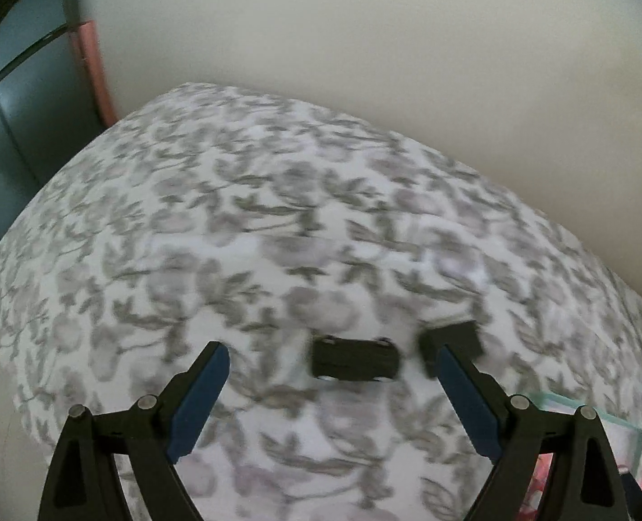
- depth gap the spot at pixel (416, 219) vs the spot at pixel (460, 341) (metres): 0.102
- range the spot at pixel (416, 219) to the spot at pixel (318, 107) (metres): 0.298
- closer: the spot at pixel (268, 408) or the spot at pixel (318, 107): spot at pixel (268, 408)
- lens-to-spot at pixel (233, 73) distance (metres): 0.512
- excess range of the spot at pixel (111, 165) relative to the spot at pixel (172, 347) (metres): 0.150
